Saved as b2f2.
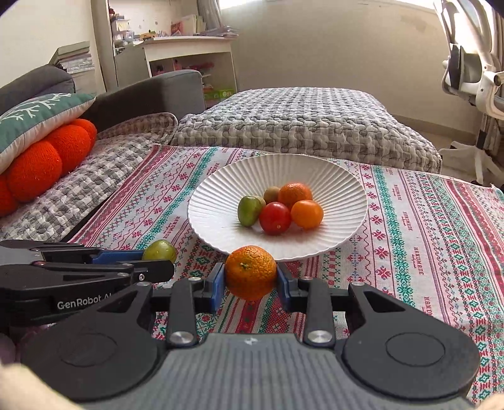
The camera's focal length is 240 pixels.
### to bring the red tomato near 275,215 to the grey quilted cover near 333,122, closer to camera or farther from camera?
farther

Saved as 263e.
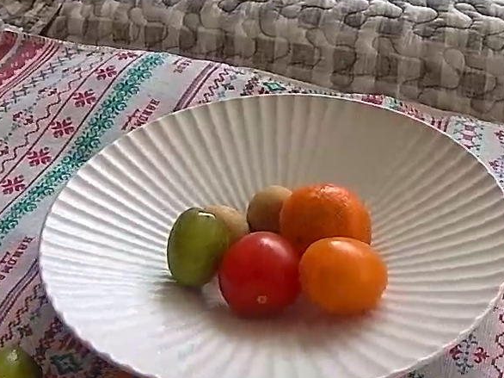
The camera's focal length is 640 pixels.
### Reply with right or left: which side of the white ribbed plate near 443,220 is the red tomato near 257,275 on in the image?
left

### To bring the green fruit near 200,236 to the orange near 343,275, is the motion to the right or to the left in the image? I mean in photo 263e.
right

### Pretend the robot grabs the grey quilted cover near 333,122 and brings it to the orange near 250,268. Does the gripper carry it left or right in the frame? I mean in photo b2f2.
left

